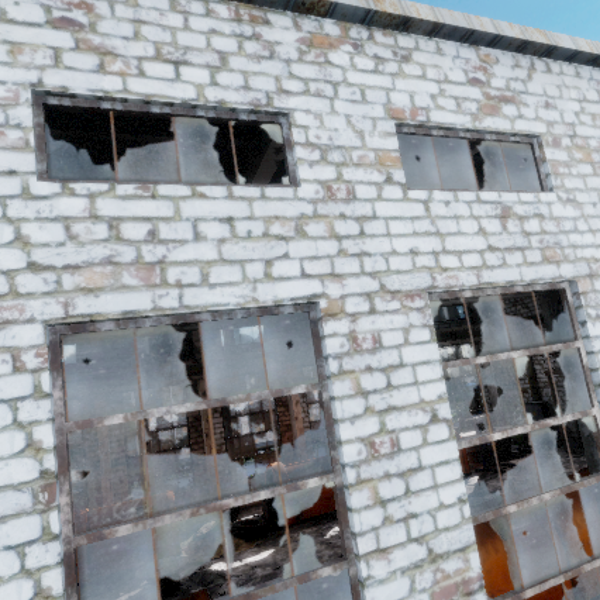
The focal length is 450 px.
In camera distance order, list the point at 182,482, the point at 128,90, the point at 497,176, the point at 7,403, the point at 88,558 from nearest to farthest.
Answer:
the point at 7,403 → the point at 128,90 → the point at 497,176 → the point at 88,558 → the point at 182,482

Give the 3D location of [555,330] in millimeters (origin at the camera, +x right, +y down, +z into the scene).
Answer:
(4782, 571, 8158)

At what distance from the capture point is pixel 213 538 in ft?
56.1

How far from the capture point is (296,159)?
5874mm

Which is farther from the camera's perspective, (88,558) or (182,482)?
(182,482)

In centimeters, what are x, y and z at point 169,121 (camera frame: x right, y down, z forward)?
(-241, -333, 867)

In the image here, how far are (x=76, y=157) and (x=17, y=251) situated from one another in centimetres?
592

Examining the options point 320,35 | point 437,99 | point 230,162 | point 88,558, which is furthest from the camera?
point 88,558

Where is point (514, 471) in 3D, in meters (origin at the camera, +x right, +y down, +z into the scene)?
(10.15, 8.07, 20.52)

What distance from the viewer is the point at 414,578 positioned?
513 centimetres

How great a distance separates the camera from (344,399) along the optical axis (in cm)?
534

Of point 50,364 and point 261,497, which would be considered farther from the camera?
point 261,497

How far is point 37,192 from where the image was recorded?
15.7 ft

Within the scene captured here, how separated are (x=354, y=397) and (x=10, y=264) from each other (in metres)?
3.88

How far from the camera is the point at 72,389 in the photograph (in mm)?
19901

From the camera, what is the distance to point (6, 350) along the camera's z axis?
14.3ft

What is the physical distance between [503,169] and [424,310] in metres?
9.58

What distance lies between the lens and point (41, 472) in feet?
13.9

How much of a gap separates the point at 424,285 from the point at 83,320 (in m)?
4.15

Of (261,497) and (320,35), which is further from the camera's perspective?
(320,35)

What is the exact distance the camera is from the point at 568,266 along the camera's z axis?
7.07 meters

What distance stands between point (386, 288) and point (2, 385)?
14.1ft

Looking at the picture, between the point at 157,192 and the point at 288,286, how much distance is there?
181 centimetres
